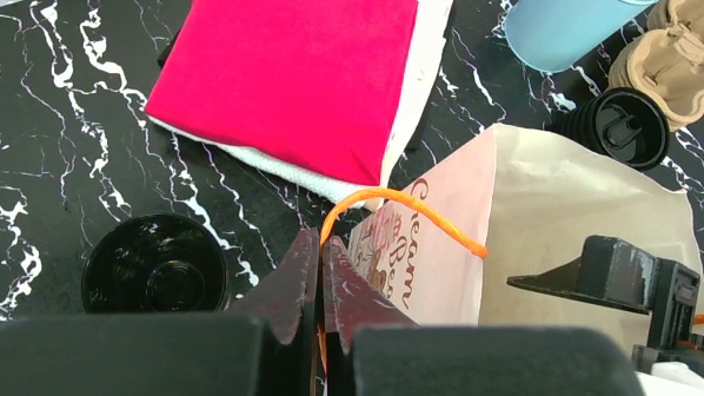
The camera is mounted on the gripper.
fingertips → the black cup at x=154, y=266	0.267 m
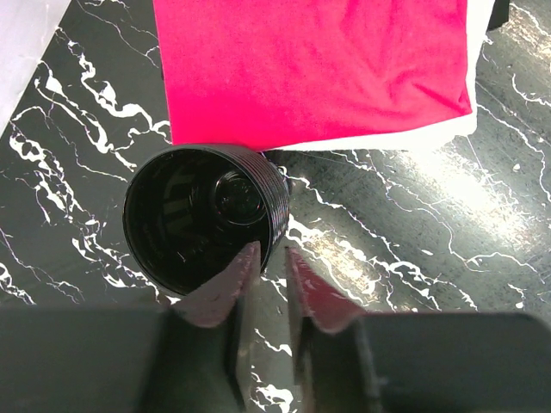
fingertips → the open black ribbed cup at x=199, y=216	0.110 m
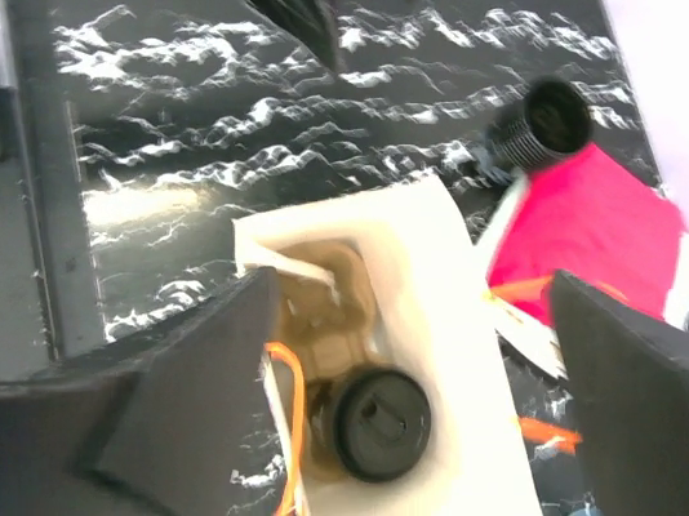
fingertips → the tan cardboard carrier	0.370 m
